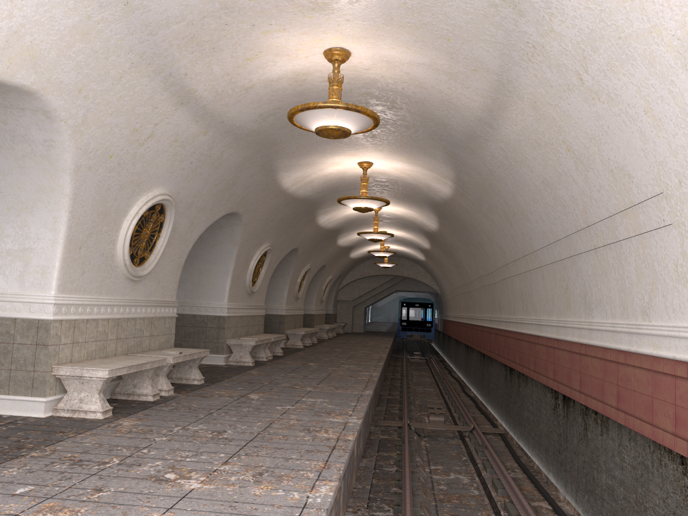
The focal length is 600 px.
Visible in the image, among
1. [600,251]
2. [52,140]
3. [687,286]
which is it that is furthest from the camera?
[600,251]

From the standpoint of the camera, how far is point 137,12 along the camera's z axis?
193 inches

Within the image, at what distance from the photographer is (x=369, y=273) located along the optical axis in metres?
30.4

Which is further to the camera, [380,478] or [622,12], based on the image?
[380,478]

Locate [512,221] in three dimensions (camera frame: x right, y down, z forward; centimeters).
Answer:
(258, -56, 911)

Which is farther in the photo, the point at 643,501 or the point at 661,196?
the point at 643,501

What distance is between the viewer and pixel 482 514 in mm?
7144

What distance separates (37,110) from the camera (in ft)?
16.9

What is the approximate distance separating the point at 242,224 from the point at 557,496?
7.01 m

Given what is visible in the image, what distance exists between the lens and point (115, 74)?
17.8 ft

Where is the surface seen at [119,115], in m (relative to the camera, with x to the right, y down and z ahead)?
(-2.23, -1.42, 5.92)

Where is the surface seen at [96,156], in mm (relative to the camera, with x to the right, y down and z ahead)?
(-2510, -1025, 6040)

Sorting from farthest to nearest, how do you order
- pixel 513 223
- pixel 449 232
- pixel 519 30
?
pixel 449 232 > pixel 513 223 > pixel 519 30

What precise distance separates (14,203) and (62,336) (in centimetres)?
144

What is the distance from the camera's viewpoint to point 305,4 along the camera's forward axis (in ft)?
18.0

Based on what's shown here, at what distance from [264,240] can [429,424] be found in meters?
5.27

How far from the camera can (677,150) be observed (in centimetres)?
396

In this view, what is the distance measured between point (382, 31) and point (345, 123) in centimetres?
97

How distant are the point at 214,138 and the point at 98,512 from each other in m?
5.34

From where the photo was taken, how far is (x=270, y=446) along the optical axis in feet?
17.0

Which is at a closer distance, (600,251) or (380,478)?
(600,251)

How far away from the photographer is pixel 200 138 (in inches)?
296

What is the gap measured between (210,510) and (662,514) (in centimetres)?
363
